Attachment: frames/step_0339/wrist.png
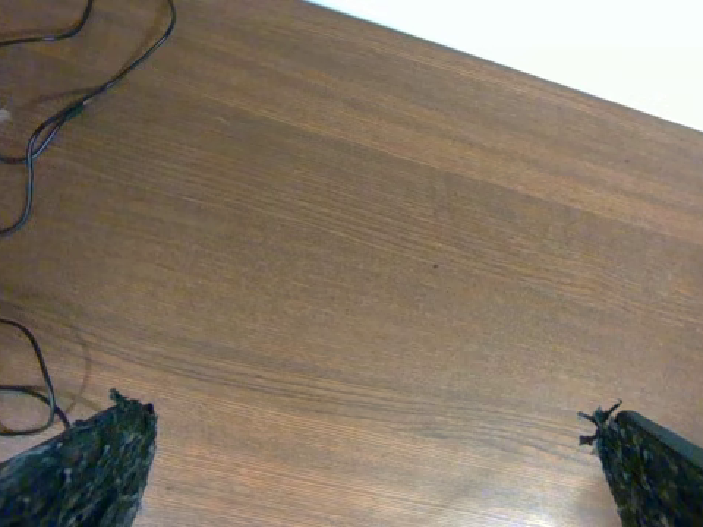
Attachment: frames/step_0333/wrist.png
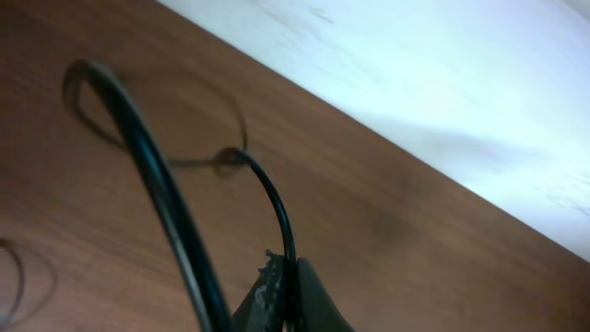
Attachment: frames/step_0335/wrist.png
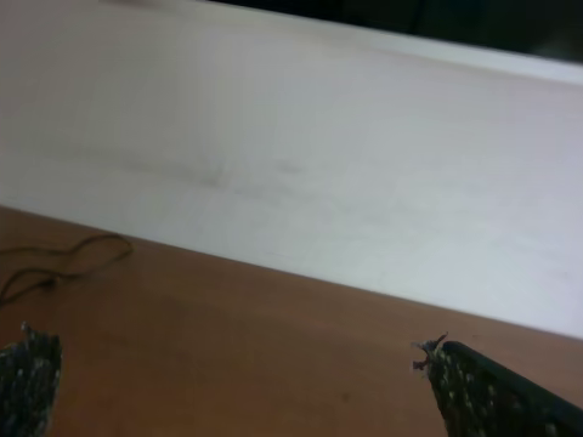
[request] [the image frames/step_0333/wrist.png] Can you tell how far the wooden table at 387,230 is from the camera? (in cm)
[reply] 59.1
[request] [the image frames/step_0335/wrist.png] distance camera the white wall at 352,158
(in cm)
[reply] 60.8
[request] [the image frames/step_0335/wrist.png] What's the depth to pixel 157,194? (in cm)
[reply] 64.5
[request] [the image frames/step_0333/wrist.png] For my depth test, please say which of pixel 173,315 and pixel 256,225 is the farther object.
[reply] pixel 256,225
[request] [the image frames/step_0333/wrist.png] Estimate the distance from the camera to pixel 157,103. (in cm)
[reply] 50.5
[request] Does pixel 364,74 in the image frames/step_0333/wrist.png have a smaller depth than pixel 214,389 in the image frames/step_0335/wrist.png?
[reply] no
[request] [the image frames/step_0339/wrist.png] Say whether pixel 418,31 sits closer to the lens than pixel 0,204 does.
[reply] no
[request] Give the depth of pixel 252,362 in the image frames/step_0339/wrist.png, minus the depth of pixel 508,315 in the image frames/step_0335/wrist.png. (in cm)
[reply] -21.1
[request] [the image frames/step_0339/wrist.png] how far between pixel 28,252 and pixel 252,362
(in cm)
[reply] 22.5
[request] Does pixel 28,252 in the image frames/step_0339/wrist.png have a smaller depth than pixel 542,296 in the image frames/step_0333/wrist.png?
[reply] yes
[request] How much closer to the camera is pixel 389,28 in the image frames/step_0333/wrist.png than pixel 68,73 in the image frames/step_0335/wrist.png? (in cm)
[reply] 16.0
